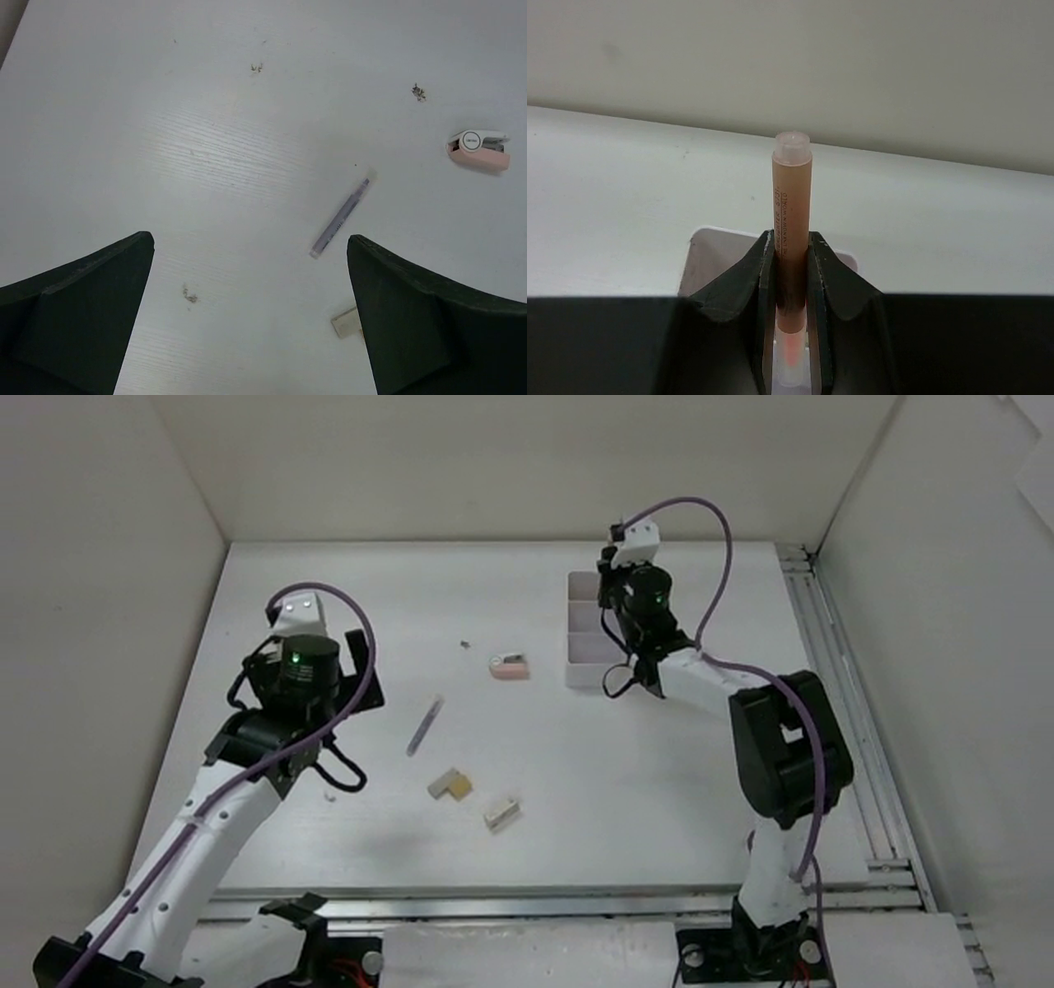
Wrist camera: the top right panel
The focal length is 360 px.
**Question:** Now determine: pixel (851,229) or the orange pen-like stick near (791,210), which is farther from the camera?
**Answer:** Pixel (851,229)

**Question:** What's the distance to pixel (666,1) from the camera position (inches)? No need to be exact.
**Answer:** 13 inches

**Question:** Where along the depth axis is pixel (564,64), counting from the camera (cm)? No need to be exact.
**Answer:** 41 centimeters

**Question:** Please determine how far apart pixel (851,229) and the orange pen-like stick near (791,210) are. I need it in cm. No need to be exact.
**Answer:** 26 centimeters

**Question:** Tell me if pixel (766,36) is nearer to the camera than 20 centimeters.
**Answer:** No

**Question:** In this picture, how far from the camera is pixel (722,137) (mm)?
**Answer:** 434 millimeters

